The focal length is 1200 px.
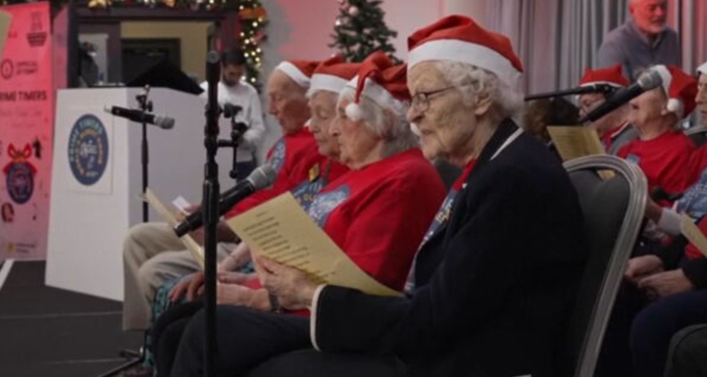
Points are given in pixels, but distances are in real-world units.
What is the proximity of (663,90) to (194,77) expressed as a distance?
677 centimetres

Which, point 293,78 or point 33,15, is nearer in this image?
point 293,78

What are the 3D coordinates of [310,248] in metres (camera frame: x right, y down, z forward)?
(-0.08, 0.11, 2.11)

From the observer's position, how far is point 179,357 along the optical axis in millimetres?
2377

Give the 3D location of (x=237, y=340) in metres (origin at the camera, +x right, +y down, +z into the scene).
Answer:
(-0.22, 0.29, 2.25)

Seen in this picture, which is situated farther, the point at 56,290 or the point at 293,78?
the point at 56,290

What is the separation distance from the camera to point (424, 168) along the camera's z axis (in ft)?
8.60

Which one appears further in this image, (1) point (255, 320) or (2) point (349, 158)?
(2) point (349, 158)

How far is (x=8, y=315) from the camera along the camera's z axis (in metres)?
5.90

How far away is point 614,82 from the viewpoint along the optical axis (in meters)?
4.20

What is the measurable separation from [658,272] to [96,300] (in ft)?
13.2

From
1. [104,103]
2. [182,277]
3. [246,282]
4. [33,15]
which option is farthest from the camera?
[33,15]

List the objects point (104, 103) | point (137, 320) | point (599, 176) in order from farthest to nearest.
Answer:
1. point (104, 103)
2. point (137, 320)
3. point (599, 176)

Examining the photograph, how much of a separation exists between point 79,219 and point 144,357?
243 cm

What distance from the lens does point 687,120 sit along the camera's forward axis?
5414 millimetres

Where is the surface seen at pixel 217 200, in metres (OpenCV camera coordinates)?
(-0.24, 0.02, 2.14)

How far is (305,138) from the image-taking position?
3953mm

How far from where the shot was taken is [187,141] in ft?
20.9

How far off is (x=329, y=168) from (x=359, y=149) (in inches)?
22.1

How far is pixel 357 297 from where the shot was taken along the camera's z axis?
2.06 metres

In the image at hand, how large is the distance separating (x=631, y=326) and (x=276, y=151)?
62.7 inches

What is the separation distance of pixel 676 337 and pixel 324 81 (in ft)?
4.38

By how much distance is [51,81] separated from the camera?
314 inches
